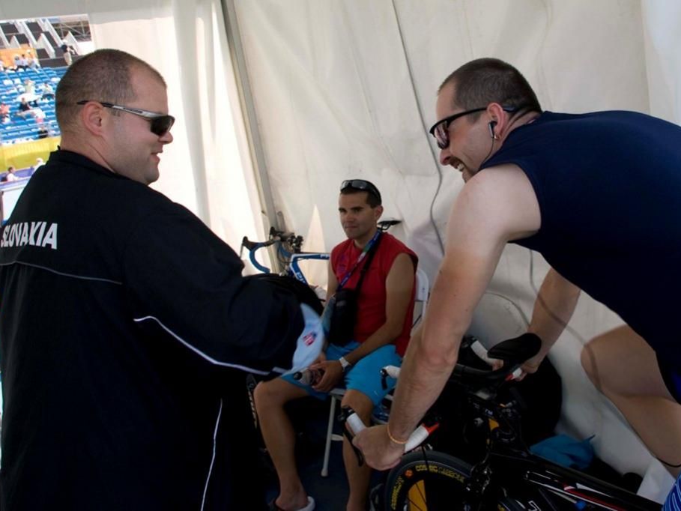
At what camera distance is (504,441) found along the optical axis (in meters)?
1.50

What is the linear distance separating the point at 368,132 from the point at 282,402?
5.62ft

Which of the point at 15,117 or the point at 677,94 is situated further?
the point at 15,117

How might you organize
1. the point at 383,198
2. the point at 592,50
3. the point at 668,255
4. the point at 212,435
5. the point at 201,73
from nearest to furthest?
the point at 668,255, the point at 212,435, the point at 592,50, the point at 383,198, the point at 201,73

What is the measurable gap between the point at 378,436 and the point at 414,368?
239 millimetres

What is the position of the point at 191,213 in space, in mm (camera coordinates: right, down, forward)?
(-326, -91, 1069)

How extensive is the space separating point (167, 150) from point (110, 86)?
3.00m

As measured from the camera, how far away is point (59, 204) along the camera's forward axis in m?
1.03

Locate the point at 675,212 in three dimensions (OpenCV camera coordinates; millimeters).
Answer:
(623, -80, 907)

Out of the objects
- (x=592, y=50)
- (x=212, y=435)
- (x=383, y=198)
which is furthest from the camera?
(x=383, y=198)

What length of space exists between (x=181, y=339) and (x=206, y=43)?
356 centimetres

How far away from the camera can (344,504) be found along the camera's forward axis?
2.47 m

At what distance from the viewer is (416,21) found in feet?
8.14

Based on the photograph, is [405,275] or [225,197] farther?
[225,197]

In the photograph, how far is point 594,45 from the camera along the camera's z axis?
70.1 inches

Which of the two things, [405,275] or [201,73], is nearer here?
[405,275]

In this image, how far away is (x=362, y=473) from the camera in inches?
85.6

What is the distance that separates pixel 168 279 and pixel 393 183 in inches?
89.0

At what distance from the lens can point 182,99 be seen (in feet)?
12.8

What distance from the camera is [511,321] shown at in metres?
2.56

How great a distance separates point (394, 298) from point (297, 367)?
1.42 metres

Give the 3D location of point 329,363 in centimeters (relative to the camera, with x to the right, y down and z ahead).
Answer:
(-6, 54, 245)

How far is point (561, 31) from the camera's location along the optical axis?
6.15 feet
